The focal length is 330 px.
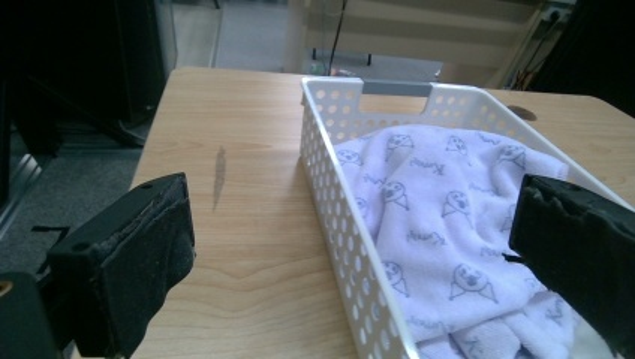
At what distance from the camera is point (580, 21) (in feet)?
4.190

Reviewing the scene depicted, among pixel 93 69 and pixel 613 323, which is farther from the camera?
pixel 93 69

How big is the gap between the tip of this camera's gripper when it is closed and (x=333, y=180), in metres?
0.114

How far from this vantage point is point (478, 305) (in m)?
0.193

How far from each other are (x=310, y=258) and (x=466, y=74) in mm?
2173

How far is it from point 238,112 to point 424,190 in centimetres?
24.9

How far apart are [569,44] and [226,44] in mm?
1950

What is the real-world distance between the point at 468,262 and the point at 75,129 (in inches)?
59.97

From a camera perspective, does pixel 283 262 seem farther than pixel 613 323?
Yes

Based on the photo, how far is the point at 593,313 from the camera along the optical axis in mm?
67

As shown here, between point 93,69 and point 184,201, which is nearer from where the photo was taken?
point 184,201

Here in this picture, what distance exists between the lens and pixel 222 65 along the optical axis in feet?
6.506

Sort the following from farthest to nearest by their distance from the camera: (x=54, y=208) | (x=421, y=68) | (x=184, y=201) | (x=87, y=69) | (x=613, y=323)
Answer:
(x=421, y=68) > (x=87, y=69) > (x=54, y=208) > (x=184, y=201) > (x=613, y=323)

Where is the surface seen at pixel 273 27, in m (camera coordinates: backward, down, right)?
(-2.683, -1.257, -0.354)

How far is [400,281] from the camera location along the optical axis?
8.33 inches

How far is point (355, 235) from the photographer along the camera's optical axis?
0.621 feet

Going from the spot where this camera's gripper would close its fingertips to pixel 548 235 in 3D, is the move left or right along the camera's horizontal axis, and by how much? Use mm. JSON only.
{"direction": "right", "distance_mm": 44}

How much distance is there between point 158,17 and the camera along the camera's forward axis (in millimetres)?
1198

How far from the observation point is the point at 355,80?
31.7 centimetres

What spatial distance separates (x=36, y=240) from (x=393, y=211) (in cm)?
112.5

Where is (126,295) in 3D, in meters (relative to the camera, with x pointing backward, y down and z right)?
(-0.061, 0.022, -0.036)

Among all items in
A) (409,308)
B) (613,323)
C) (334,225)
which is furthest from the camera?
(334,225)

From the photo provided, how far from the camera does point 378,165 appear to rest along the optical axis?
0.269 m

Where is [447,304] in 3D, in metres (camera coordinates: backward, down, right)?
(-0.196, 0.077, 0.080)

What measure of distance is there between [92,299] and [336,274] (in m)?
0.196

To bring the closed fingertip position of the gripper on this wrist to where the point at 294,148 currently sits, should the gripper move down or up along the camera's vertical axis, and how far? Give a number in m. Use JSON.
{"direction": "up", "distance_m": 0.039}

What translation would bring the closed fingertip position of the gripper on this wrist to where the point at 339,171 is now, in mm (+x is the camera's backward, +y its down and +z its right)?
(-93, -11, 4)
